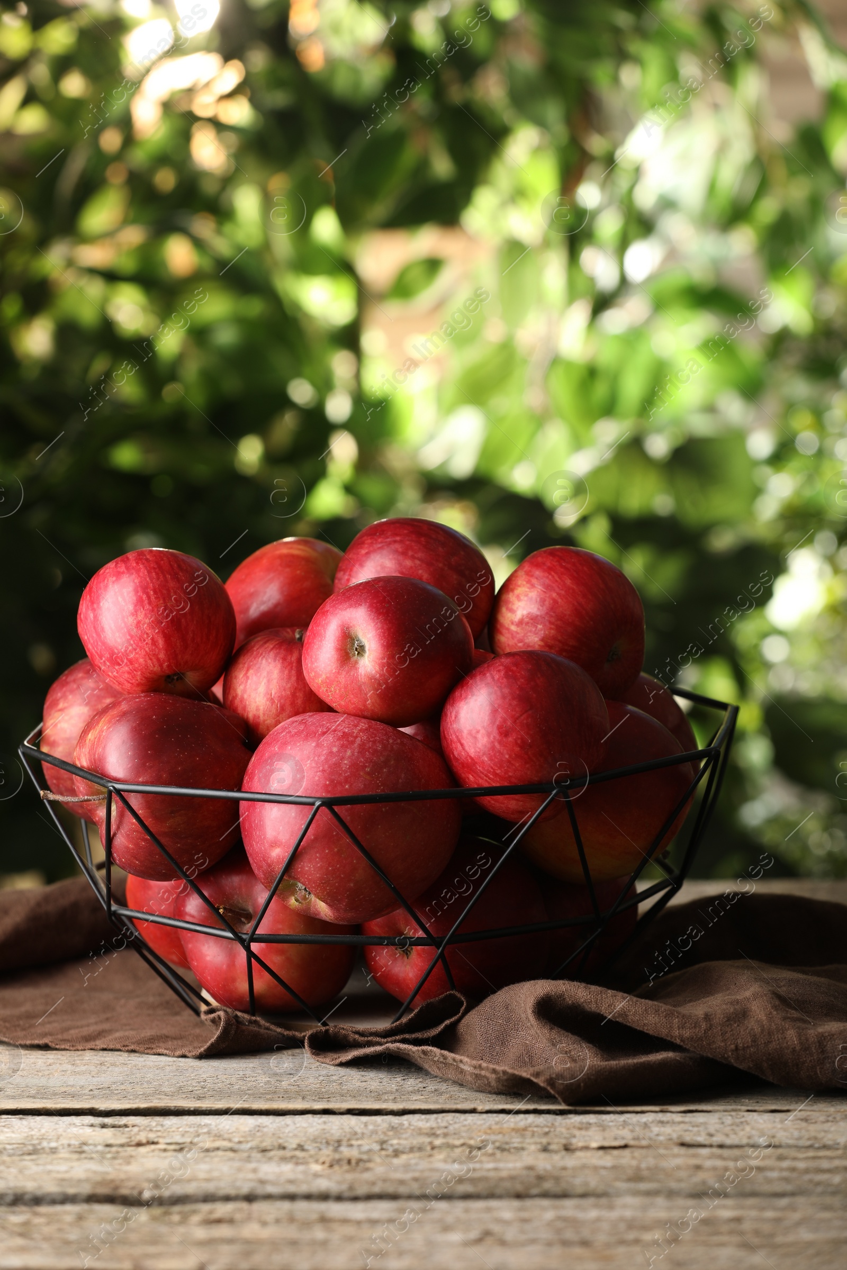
* **the spot at pixel (273, 986) depth from viewpoint:** 55.7 cm
* **depth of the pile of red apples:** 52.1 cm
* **the spot at pixel (663, 1090) ↔ the pile of red apples @ (366, 727) distance:** 15.8 cm
* **range to the red apple @ (374, 826):** 50.2 cm
* **3D distance between the red apple @ (374, 826) and the spot at pixel (523, 870):** 7.8 cm
* **depth at the spot at pixel (369, 833):** 50.3 cm
* **depth to the spot at pixel (523, 870):** 55.3 cm
* **the spot at pixel (663, 1090) depth:** 49.2 cm
